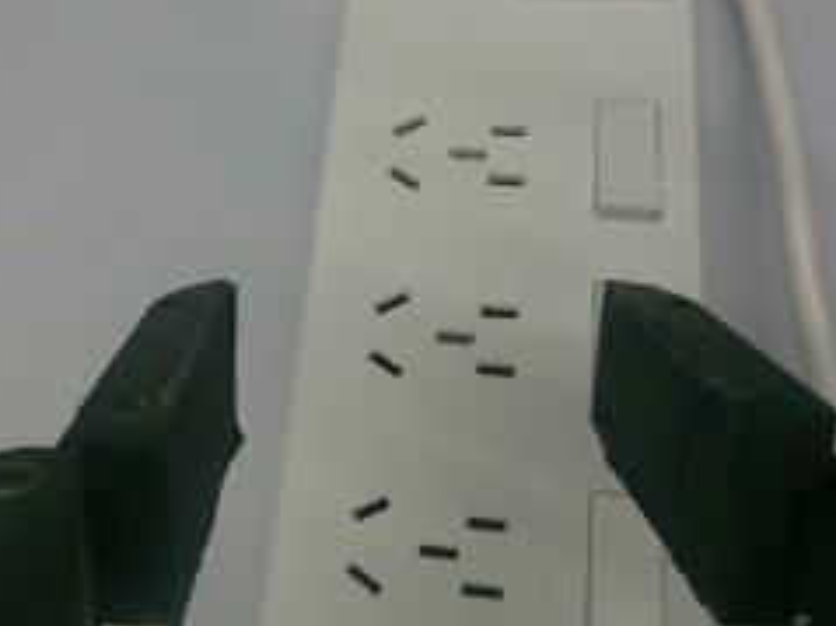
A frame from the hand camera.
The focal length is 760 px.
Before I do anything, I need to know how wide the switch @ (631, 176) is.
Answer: Around 0.013m.
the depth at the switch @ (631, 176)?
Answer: Around 0.167m.
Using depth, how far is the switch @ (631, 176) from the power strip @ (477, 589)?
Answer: Around 0.093m.
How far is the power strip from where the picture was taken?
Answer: Around 0.146m.
